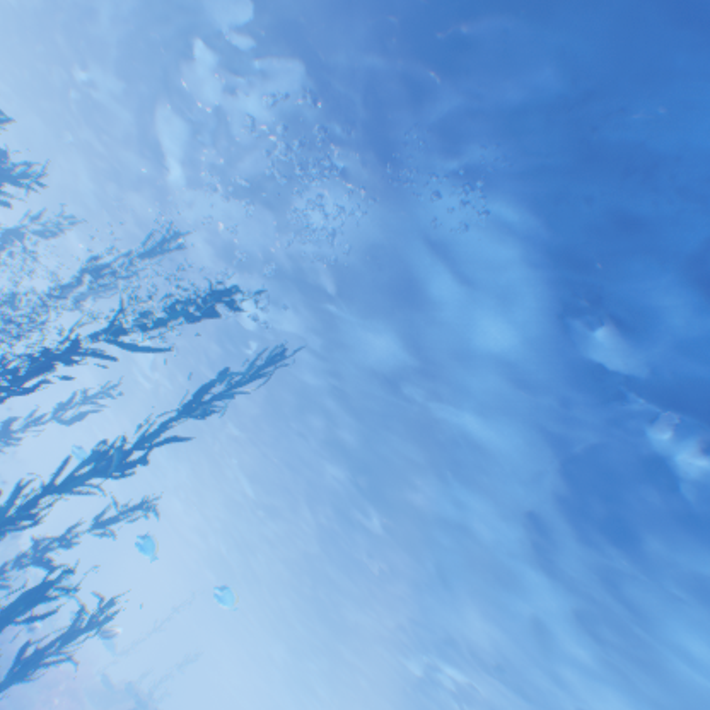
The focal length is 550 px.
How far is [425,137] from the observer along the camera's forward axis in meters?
11.1

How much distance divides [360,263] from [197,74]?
7238 millimetres

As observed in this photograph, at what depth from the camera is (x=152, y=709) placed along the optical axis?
24468mm

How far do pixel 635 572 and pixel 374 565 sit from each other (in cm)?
1159

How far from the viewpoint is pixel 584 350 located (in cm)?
1055

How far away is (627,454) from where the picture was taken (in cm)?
1084

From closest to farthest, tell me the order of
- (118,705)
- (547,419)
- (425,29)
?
1. (425,29)
2. (547,419)
3. (118,705)

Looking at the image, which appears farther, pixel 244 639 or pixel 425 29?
pixel 244 639

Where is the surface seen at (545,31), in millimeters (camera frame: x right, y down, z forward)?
(2920, -4933, 8728)

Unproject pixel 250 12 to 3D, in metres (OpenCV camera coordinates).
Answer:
(-2.44, -7.85, 13.15)

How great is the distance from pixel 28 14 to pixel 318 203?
16540mm

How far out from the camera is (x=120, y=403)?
40362 mm

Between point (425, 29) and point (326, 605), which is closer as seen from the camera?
point (425, 29)

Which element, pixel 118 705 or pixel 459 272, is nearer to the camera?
pixel 459 272

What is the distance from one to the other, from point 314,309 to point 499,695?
15.2 metres

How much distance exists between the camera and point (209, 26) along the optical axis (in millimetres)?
14413

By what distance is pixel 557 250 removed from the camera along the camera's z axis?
10086mm

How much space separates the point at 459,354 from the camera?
1299cm

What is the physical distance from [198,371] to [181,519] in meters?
22.8

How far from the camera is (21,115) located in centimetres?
2749

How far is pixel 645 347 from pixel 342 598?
819 inches

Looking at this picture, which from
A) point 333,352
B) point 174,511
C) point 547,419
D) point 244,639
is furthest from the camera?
point 244,639

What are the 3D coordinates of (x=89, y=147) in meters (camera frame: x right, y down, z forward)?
(-11.05, -8.52, 23.28)
